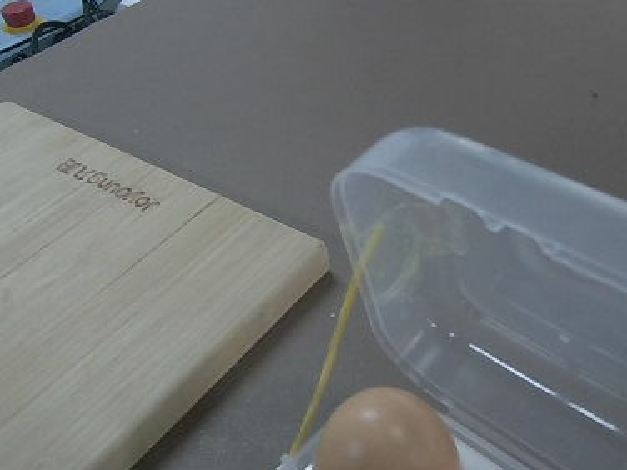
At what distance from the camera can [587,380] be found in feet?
0.738

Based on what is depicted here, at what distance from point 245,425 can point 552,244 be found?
0.175 meters

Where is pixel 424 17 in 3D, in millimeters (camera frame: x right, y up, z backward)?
(75, 148, -517)

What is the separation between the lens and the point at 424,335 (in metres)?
0.243

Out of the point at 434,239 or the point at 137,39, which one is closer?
the point at 434,239

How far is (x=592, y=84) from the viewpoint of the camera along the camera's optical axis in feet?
1.417

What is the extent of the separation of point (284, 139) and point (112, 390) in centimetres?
18.3

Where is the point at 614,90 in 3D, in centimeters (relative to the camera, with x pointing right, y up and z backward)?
(16.9, 8.1, -42.3)

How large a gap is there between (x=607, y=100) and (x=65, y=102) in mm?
323

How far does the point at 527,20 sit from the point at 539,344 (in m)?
0.327

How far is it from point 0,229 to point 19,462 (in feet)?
0.444

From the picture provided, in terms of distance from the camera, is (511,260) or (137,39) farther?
(137,39)

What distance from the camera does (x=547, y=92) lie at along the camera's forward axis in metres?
0.430

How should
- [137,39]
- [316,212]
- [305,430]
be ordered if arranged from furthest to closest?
1. [137,39]
2. [316,212]
3. [305,430]

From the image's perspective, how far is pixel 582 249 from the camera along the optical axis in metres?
0.146

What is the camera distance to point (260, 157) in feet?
1.370

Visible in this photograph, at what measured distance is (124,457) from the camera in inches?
11.05

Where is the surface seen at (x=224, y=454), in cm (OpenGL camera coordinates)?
(-3.2, -7.8, -28.5)

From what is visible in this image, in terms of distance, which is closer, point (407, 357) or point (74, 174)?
point (407, 357)

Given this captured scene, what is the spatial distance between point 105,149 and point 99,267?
0.091 meters

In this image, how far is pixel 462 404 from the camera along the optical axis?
238mm

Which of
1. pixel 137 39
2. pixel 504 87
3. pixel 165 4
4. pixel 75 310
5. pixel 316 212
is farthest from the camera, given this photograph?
pixel 165 4

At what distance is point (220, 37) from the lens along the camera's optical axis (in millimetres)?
528
